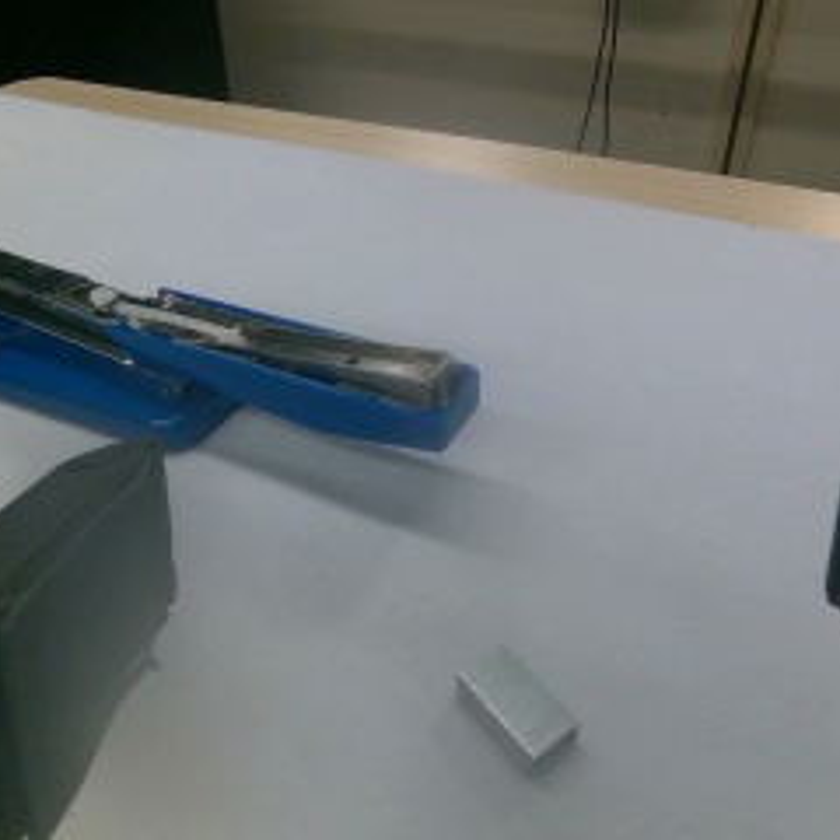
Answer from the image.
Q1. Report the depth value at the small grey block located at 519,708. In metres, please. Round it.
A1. 0.15m

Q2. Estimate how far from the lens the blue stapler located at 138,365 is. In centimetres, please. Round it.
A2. 23cm

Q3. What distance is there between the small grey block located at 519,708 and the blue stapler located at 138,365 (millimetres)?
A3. 151mm

